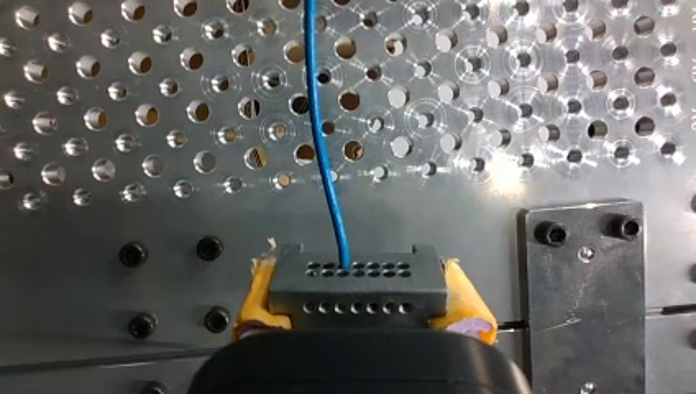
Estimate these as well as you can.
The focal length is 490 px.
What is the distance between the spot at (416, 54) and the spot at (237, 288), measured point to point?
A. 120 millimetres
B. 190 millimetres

A

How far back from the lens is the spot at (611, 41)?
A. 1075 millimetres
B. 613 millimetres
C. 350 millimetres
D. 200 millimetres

D

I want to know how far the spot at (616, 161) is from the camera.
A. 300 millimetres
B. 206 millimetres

B

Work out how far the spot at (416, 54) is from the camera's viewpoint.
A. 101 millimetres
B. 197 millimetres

B

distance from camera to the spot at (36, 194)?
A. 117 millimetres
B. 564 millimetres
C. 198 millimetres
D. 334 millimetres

C

